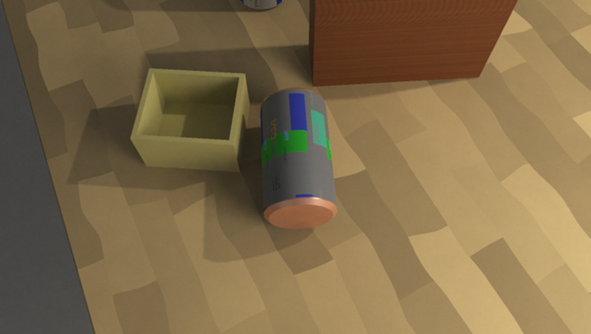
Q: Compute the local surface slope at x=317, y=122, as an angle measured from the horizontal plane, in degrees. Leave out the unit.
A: 40
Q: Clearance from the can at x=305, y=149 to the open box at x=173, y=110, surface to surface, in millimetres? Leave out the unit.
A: 17
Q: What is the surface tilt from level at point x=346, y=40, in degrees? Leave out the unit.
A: 90
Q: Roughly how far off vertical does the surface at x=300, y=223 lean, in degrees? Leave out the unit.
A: 0
